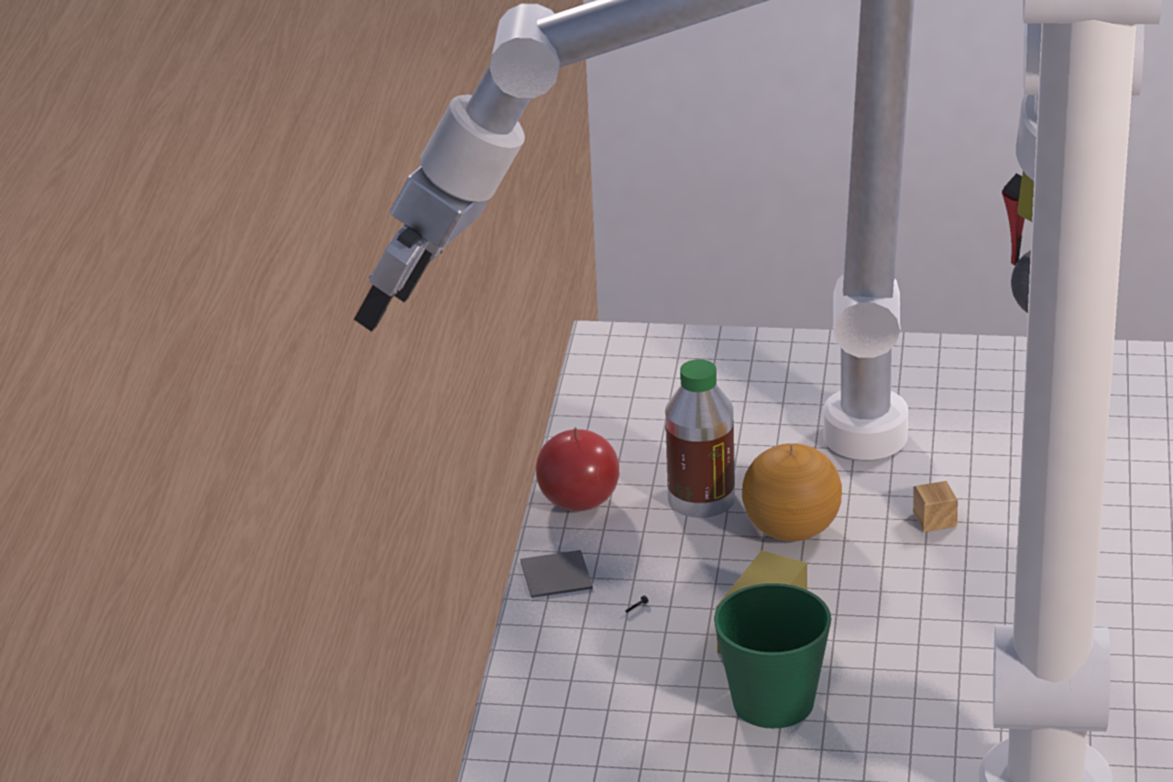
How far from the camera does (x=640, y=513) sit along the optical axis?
8.571ft

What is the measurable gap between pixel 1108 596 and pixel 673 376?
1.584ft

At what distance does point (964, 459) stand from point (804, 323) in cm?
46.4

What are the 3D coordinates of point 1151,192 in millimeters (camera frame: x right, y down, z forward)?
(537, -188, 2960)

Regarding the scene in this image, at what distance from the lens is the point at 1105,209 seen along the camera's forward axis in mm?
1935

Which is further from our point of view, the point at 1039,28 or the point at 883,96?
the point at 883,96

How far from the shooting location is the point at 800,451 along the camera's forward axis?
2.545m

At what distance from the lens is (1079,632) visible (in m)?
2.157

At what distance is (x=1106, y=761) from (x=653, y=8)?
0.685 meters

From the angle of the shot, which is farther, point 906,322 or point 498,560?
point 498,560

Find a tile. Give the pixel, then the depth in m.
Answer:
[556,573], 2.542 m

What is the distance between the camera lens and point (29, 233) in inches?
185.33

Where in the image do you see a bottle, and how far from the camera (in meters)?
(700,443), 2.561 meters

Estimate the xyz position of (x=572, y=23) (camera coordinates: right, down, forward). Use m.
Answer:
(-0.011, -0.293, 2.481)

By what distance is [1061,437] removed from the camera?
204.5 centimetres

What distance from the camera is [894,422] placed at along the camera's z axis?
265.0cm

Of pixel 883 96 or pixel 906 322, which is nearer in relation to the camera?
pixel 883 96

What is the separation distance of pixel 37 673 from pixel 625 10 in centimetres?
165.0

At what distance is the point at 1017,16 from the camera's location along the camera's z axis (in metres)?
2.876
